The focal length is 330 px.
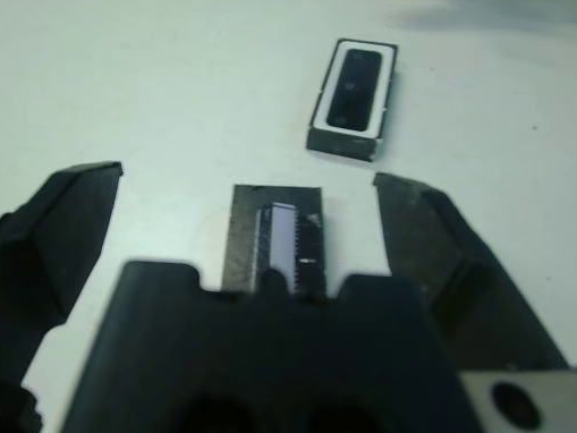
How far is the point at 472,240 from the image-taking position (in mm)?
79

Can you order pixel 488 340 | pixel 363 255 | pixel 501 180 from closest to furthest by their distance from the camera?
pixel 488 340
pixel 363 255
pixel 501 180

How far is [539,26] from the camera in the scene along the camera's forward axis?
0.33 meters

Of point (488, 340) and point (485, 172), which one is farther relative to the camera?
point (485, 172)

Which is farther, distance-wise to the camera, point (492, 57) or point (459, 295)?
point (492, 57)

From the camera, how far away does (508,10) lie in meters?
0.34

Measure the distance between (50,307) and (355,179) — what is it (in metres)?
0.20

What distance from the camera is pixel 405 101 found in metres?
0.28

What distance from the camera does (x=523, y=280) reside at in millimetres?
207

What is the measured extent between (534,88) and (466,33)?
3.21 inches

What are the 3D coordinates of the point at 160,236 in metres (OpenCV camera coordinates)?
(-0.082, 0.013, 0.207)

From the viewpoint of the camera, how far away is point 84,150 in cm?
23.9

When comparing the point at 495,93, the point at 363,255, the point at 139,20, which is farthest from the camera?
the point at 139,20

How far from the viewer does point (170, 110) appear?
0.26 m

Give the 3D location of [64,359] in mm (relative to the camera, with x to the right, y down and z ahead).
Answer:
(-120, 77, 168)

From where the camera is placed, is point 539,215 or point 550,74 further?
point 550,74

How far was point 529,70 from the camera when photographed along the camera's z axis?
29.9cm

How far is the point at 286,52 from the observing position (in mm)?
302

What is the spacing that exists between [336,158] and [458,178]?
3.20 inches

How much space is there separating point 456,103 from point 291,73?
13.2 centimetres

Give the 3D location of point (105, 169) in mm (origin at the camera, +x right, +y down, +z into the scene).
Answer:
(-55, -14, 95)

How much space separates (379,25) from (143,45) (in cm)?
22.6

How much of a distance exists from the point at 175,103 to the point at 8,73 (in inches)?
6.80
